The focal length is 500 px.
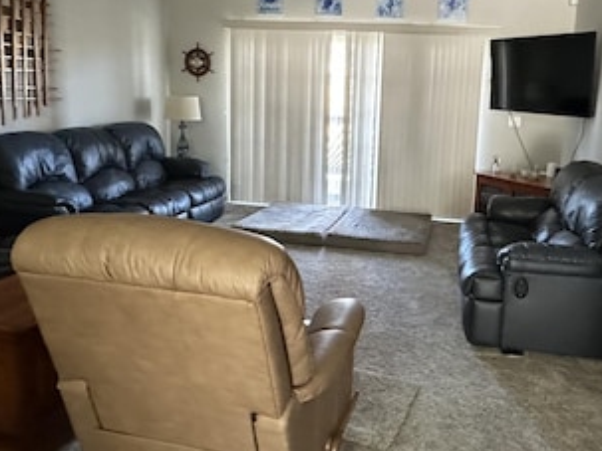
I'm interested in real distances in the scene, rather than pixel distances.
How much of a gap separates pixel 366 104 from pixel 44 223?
15.3 ft

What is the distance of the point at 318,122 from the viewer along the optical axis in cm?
585

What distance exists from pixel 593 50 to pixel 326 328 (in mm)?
3653

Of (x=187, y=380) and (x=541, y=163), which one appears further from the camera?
(x=541, y=163)

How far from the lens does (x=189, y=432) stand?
1.68 m

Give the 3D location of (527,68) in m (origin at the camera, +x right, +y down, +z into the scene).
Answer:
(2.16, -1.50, 4.34)

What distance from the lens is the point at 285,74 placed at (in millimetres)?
5812

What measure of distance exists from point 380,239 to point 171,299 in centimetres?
349

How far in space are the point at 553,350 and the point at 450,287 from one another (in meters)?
1.12

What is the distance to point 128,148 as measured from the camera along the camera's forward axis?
5.23 metres

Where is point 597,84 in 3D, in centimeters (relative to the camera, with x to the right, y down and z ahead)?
(266, -127, 403)

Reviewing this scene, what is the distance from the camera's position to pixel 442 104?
5.38m

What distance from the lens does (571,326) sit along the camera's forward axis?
274 cm

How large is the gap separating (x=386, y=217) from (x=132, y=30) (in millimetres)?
3517

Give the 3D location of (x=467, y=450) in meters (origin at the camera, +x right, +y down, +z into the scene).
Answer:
(0.73, 0.94, 2.18)

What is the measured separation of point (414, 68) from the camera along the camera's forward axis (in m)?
5.37

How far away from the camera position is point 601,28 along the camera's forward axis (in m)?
3.91

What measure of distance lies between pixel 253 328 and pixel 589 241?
92.0 inches

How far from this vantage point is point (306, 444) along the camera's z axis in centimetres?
169

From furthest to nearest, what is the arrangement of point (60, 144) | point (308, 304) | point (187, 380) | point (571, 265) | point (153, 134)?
point (153, 134), point (60, 144), point (308, 304), point (571, 265), point (187, 380)

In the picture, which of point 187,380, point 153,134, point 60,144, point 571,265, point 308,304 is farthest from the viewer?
point 153,134

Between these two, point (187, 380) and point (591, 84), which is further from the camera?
point (591, 84)

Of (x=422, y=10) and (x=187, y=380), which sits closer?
(x=187, y=380)
